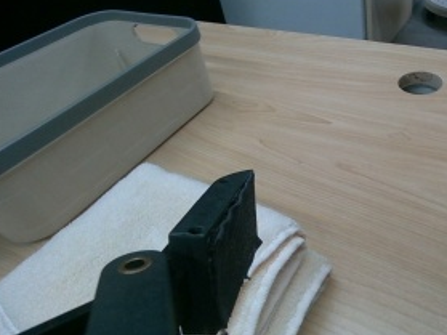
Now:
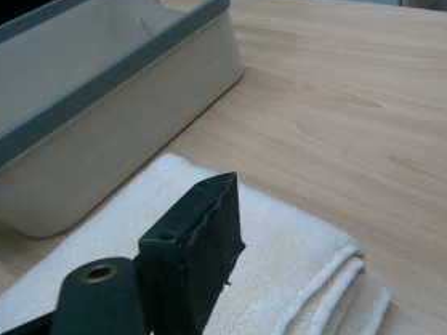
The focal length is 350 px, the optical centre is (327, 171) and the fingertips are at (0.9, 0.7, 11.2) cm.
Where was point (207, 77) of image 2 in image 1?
[180, 101]
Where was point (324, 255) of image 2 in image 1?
[272, 233]
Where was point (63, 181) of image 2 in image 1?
[49, 191]
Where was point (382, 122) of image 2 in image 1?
[331, 136]
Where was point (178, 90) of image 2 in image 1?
[154, 112]
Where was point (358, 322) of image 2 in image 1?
[299, 288]
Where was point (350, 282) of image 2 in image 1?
[291, 255]
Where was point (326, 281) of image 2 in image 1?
[272, 253]
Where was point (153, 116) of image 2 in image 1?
[131, 134]
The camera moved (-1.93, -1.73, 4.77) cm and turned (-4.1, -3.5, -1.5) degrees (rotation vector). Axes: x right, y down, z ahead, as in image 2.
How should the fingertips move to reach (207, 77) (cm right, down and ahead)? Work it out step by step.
In image 1: (180, 101)
Lens distortion: small
With the camera's turn undone = (180, 101) rotated by (4.1, 3.5, 1.5) degrees = (204, 73)
Disparity in y = 73 - 77 = -4 px, too small to triangulate
Estimated depth ≈ 32.7 cm
Right of the camera = (x - centre x) * depth / focal length = (207 - 327) * 32.7 / 350 = -11.2 cm
Down from the camera = (y - centre y) * depth / focal length = (77 - 171) * 32.7 / 350 = -8.8 cm
Offset = (right, down, depth) - fingertips = (-11.2, -8.8, 32.7) - (0.9, 0.7, 11.2) = (-12.1, -9.5, 21.5) cm
If I closed now, would that point be between the fingertips? no
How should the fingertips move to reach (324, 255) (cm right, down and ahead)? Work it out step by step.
In image 1: (272, 233)
Lens distortion: small
With the camera's turn undone = (272, 233) rotated by (4.1, 3.5, 1.5) degrees = (293, 206)
Disparity in y = 206 - 255 = -49 px
Pixels from centre = 206 - 171 = 35 px
Depth = (focal length * move down - pixels from centre * move ahead) / disparity = (350 * (-1.73) - 35 * 4.77) / (-49) = (-605.5 - 166.95) / (-49) = -772.45 / (-49) = 15.8 cm
Right of the camera = (x - centre x) * depth / focal length = (324 - 327) * 15.8 / 350 = -0.1 cm
Down from the camera = (y - centre y) * depth / focal length = (255 - 171) * 15.8 / 350 = 3.8 cm
Offset = (right, down, depth) - fingertips = (-0.1, 3.8, 15.8) - (0.9, 0.7, 11.2) = (-1.0, 3.1, 4.6) cm
If I closed now, would that point be between the fingertips? no
